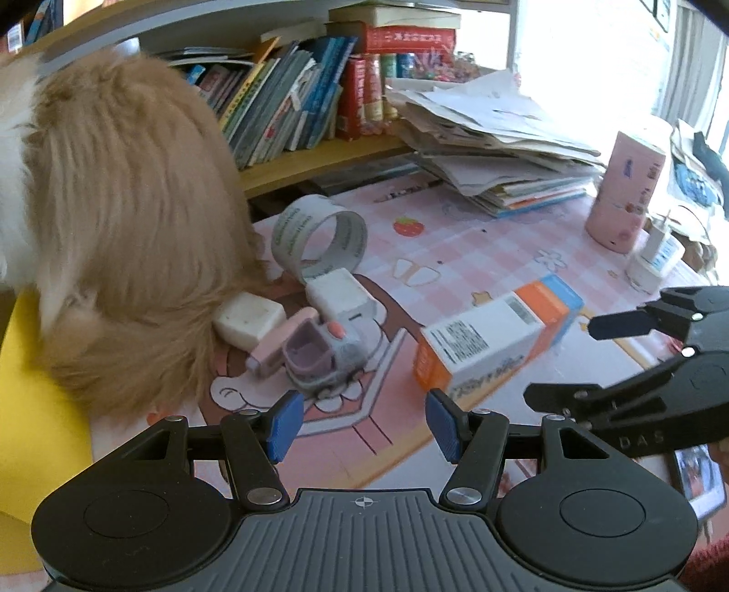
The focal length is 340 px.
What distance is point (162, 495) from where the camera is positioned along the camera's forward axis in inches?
2.04

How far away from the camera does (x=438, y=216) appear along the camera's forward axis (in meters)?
0.42

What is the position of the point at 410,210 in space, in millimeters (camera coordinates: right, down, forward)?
(57, -136, 429)

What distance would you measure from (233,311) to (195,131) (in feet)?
0.50

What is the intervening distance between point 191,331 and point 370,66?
0.51m

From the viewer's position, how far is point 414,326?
297 mm

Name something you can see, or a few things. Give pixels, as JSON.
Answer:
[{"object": "yellow container", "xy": [32, 391]}]

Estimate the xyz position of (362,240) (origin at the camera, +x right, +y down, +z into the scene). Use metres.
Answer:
(-0.004, -0.072, 0.328)

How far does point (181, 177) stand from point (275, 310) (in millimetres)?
131

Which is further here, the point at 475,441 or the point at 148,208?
the point at 148,208

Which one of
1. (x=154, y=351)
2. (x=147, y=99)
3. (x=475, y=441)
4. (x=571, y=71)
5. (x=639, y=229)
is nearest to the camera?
(x=475, y=441)

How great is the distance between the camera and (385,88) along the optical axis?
1.494ft

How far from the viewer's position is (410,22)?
0.40m

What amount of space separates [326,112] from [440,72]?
21.5cm

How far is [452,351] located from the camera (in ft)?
0.70

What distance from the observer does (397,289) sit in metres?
0.33

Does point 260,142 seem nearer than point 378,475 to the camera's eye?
No

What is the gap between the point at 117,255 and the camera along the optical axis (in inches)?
7.13
